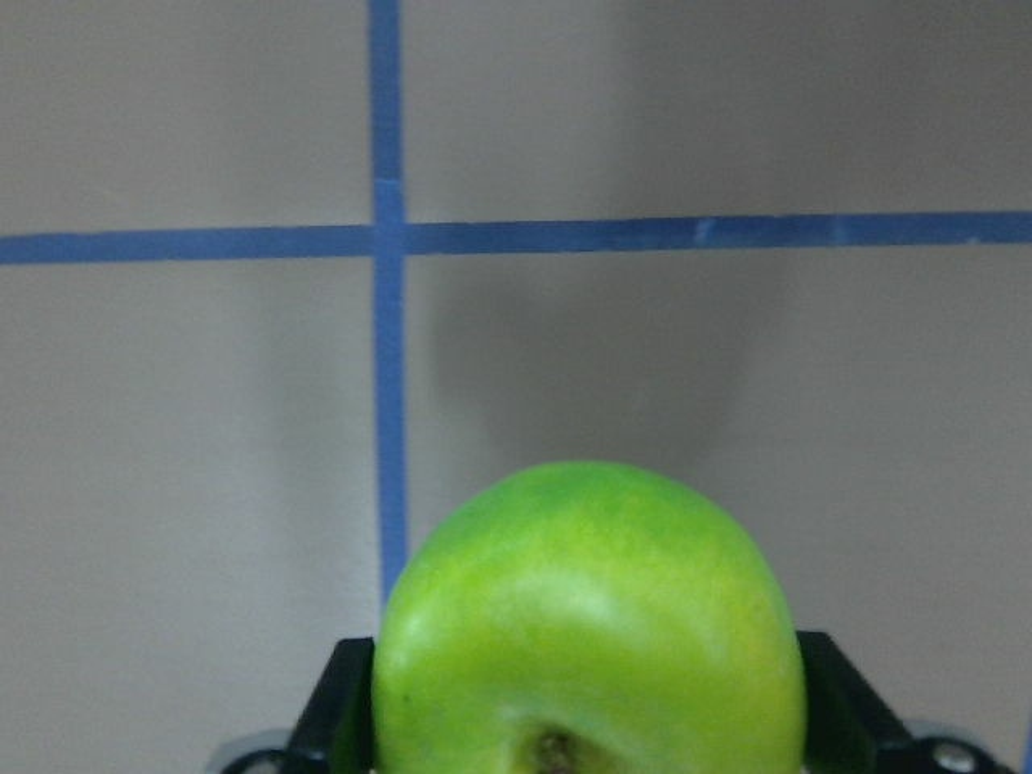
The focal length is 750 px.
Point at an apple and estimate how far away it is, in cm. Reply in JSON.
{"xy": [589, 621], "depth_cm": 12.8}
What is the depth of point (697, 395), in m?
0.25
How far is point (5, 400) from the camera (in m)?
0.25
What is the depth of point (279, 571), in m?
0.27
